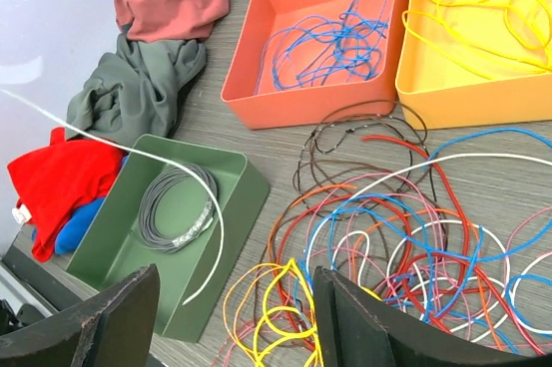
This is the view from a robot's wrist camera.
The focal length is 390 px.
To move the grey coil at <172, 176> off the picture by the shortest route, should it be slid right or left?
Left.
For a grab at the centre of this view, which way would the grab be too far relative to the green tray at <112, 250>, right or left?
Right.
If I flick the green tray at <112, 250> sideways toward whichever left-or-right border of the image is farthest, does it go left or right?
Right.
Should a rope on the grey coil at <172, 176> be pulled leftwards to centre it in the frame?
No.
